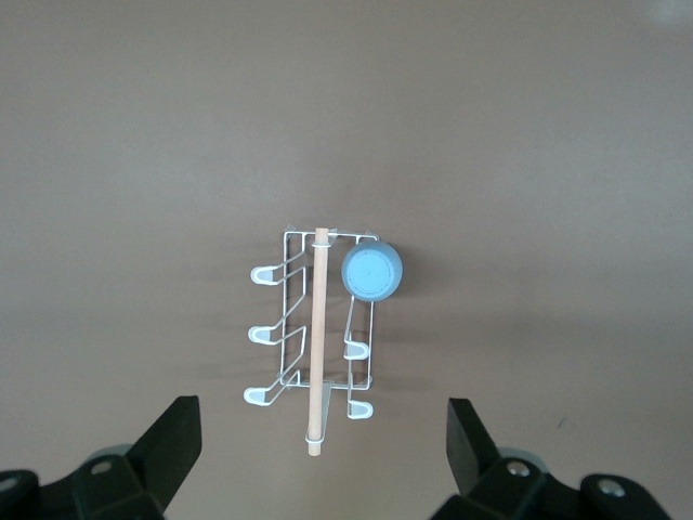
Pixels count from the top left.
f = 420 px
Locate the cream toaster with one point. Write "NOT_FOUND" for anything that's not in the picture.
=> NOT_FOUND
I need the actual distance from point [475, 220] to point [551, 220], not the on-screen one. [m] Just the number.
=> 0.107
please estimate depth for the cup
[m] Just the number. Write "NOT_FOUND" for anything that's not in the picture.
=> 0.448
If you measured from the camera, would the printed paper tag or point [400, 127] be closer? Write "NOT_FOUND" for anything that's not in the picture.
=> NOT_FOUND
